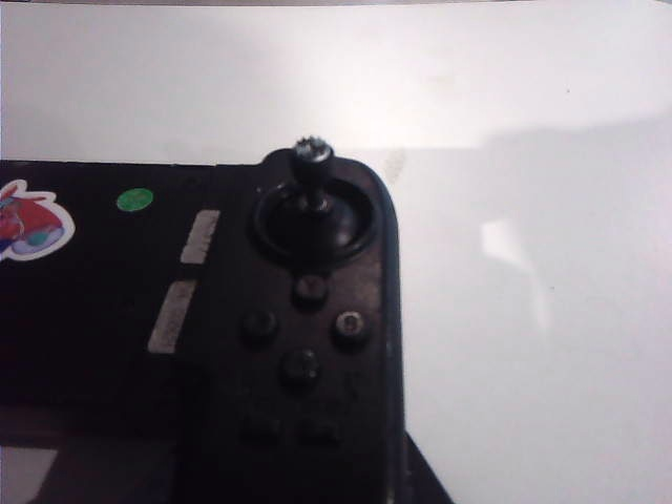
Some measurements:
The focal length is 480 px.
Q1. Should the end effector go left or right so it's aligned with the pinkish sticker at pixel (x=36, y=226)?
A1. left

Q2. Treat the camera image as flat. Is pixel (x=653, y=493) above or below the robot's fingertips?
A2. below

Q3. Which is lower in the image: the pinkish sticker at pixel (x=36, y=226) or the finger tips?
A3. the finger tips

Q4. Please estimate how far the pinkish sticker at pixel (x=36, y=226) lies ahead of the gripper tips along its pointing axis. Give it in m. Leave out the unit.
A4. 0.053

